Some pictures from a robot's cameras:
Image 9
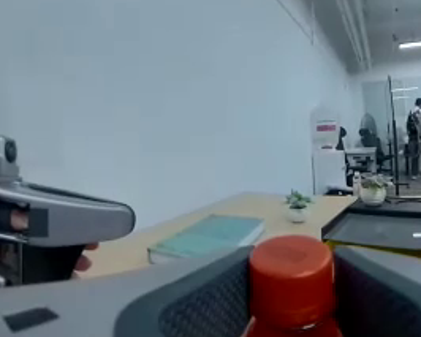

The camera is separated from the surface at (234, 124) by 1.23 m.
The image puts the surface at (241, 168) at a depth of 1.28 m.
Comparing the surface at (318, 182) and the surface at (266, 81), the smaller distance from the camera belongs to the surface at (266, 81).
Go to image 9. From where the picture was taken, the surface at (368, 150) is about 2.94 m away.
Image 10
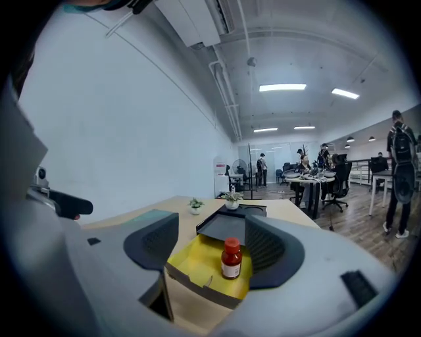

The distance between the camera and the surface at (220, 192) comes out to 2.24 m.
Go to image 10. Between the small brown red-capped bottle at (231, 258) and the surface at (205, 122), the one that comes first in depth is the small brown red-capped bottle at (231, 258).
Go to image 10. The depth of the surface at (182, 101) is 1.28 m.
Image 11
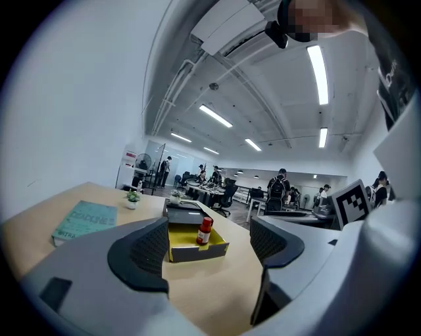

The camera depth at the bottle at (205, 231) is 0.32 m.
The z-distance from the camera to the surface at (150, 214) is 0.46 m.
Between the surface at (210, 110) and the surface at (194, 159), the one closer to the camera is the surface at (210, 110).
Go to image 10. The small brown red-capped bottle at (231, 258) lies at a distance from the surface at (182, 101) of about 1.67 m.
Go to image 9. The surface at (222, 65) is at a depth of 1.14 m.
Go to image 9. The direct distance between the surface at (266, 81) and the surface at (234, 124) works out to 0.51 m.
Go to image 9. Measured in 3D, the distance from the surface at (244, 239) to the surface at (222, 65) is 0.90 m.
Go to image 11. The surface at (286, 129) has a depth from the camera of 3.24 m.
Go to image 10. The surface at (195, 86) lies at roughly 1.66 m from the camera.
